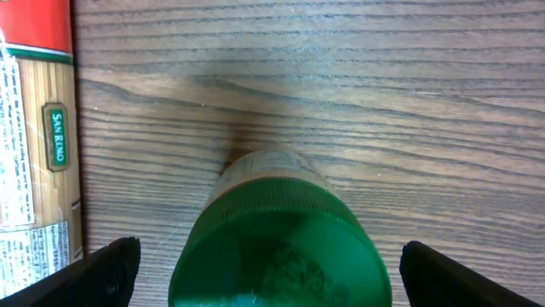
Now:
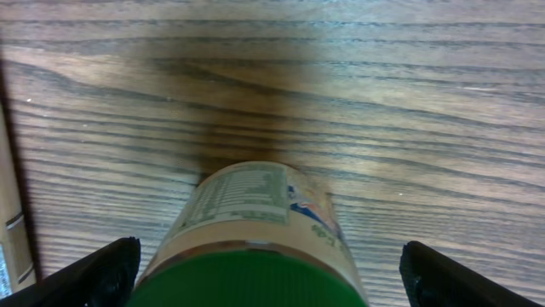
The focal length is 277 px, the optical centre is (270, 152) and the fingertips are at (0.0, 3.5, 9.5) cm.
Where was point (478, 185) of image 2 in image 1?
[436, 166]
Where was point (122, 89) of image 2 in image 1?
[167, 98]
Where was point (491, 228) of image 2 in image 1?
[450, 200]
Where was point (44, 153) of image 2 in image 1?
[102, 149]
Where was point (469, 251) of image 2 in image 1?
[436, 220]
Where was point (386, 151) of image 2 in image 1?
[365, 140]
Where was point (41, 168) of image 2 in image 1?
[98, 162]
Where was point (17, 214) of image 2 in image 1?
[77, 200]
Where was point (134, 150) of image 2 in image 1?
[173, 145]
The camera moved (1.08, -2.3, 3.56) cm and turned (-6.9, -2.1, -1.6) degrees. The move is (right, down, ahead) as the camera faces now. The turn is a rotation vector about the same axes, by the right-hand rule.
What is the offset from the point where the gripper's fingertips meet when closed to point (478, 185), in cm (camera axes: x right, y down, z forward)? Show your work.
Match in image 1: (436, 166)
Lens distortion: small
With the camera's turn undone = (436, 166) rotated by (6.9, 2.1, 1.6) degrees = (450, 137)
Shift in y = 137 - 185 = -48 px
Pixels from centre = 137 - 152 = -15 px
Depth = (focal length · move down - pixels from centre · move ahead) / shift = (277 · (-2.3) - (-15) · 3.56) / (-48) = (-637.1 - (-53.4)) / (-48) = -583.7 / (-48) = 12.2 cm
Right of the camera = (x - centre x) · depth / focal length = (478 - 270) · 12.2 / 277 = 9.2 cm
Down from the camera = (y - centre y) · depth / focal length = (185 - 152) · 12.2 / 277 = 1.5 cm
From the fingertips = (right, down, depth) - fingertips = (9.2, 1.5, 12.2) - (0.0, 3.5, 9.5) = (9.2, -2.0, 2.7) cm
Would closing now pinch that exact spot? no
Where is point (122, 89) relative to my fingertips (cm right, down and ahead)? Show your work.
Match in image 1: (167, 98)
Lens distortion: small
With the camera's turn undone = (167, 98) rotated by (6.9, 2.1, 1.6) degrees = (177, 61)
Shift in x = 177 - 122 = 55 px
Pixels from centre = 177 - 270 = -93 px
Depth = (focal length · move right - pixels from centre · move ahead) / shift = (277 · 1.08 - (-93) · 3.56) / 55 = (299.16 - (-331.08)) / 55 = 630.24 / 55 = 11.5 cm
Right of the camera = (x - centre x) · depth / focal length = (122 - 270) · 11.5 / 277 = -6.1 cm
Down from the camera = (y - centre y) · depth / focal length = (89 - 152) · 11.5 / 277 = -2.6 cm
From the fingertips = (right, down, depth) - fingertips = (-6.1, -2.6, 11.5) - (0.0, 3.5, 9.5) = (-6.1, -6.1, 2.0) cm
Would closing now pinch that exact spot? no
